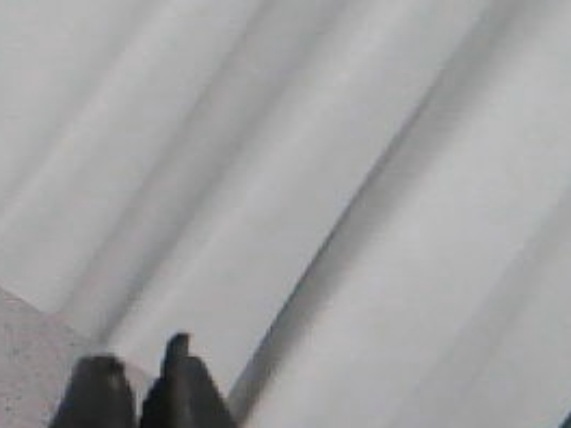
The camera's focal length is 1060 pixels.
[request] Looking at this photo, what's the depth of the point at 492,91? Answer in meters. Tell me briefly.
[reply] Approximately 0.70 m.
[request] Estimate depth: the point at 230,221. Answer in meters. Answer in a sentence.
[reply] Its depth is about 0.66 m.
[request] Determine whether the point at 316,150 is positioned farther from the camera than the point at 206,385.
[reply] Yes.
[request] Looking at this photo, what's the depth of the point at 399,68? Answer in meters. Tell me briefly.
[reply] 0.66 m or so.
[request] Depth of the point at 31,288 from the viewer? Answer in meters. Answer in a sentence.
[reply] The camera is 0.65 m from the point at 31,288.
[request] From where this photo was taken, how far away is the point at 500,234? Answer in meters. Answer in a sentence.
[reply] I'd estimate 0.72 m.
